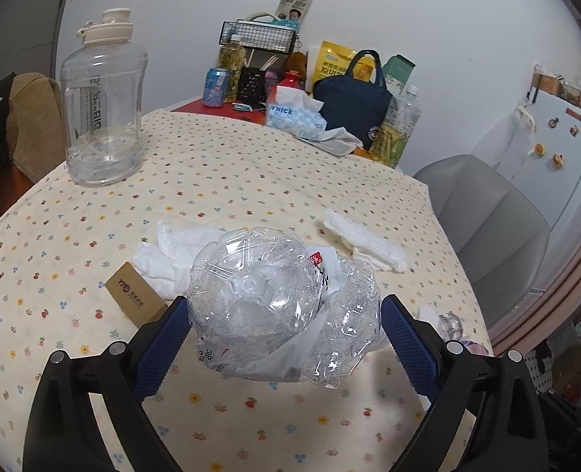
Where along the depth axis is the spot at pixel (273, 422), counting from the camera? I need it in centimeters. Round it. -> Its depth is about 13 cm.
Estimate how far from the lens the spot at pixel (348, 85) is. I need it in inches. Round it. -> Looks like 22 in.
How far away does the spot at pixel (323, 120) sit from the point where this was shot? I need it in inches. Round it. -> Approximately 20 in.
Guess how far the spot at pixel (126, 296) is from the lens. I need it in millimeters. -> The depth is 129 mm.
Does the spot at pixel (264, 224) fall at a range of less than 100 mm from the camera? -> No.
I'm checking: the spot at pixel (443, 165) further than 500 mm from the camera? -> Yes.
